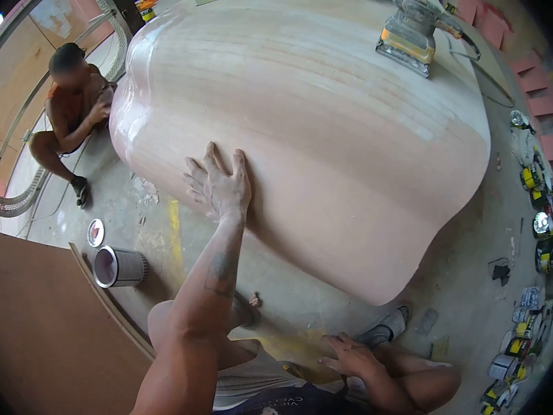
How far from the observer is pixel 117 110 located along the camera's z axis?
50.0 cm

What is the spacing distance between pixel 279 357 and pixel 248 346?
13.41 inches

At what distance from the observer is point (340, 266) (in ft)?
1.304

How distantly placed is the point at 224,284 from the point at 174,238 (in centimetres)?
59.1

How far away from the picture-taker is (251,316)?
682 millimetres

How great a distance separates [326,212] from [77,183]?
1.299m

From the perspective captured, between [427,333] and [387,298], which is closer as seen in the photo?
[387,298]

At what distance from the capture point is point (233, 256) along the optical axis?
0.337 metres

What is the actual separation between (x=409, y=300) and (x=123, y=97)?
133.7 cm

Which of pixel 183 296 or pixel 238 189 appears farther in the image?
pixel 238 189

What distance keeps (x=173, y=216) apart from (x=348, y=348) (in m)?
0.786

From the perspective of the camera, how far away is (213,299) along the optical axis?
10.70 inches

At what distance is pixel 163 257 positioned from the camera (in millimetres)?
765

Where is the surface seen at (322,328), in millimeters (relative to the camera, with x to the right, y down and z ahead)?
(170, 441, 671)

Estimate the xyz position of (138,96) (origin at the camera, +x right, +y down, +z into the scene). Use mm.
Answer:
(-395, -322, 456)

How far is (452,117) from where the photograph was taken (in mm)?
226

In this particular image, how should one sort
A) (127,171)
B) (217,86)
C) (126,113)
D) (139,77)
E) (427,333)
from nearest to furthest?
(217,86) < (139,77) < (126,113) < (427,333) < (127,171)

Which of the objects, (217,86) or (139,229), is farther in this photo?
(139,229)

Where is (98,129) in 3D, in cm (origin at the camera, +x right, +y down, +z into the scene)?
(-120.1, -52.8, 99.0)

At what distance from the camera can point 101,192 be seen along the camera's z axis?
2.824 ft

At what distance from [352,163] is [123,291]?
100.9cm

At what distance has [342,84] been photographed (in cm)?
27.0

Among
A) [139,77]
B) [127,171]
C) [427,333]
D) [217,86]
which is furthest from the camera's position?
[127,171]
